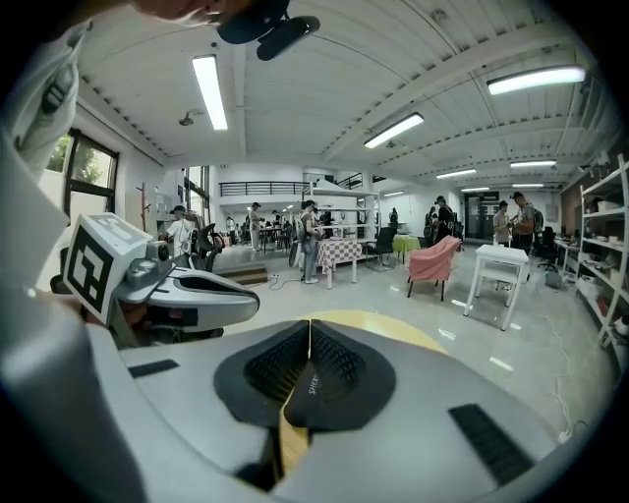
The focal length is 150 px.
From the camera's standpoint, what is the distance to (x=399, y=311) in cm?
161.6

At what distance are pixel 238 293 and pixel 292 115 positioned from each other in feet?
9.24

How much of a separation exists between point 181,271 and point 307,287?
2.50 metres

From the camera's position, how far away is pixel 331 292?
2.33 meters

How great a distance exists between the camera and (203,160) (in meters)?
2.56

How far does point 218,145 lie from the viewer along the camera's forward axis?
2424mm

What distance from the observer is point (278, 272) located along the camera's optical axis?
3390 millimetres

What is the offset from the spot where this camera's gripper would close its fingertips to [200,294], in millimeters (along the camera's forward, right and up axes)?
(14, -100, 9)

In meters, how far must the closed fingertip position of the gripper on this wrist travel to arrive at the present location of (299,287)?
2.56

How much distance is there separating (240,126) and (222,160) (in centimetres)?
129.4

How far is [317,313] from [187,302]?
535 mm

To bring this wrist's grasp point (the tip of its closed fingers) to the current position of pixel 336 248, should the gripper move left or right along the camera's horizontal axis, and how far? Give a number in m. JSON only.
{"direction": "right", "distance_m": 0.390}

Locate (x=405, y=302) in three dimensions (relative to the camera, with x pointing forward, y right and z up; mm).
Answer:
(1808, 1293, -743)

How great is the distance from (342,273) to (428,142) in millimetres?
3540

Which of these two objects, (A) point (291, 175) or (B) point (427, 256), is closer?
(B) point (427, 256)

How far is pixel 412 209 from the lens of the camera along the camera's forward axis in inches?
201.34

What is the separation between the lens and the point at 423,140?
235.7cm

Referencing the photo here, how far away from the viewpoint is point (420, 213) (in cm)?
489.2

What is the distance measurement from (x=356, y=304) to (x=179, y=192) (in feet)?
16.26

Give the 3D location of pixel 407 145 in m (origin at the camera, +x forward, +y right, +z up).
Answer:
(2.683, 2.193, 2.379)

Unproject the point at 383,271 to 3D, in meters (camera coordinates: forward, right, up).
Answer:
(3.059, 1.566, -0.503)

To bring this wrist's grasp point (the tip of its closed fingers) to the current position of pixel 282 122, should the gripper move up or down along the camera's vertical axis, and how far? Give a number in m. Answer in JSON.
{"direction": "up", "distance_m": 2.211}

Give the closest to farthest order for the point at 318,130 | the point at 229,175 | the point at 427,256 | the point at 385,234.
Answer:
1. the point at 427,256
2. the point at 318,130
3. the point at 385,234
4. the point at 229,175

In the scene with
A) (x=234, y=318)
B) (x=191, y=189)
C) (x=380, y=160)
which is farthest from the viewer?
(x=191, y=189)

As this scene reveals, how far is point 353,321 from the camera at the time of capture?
0.51 meters

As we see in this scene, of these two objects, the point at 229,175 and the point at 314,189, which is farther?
the point at 229,175
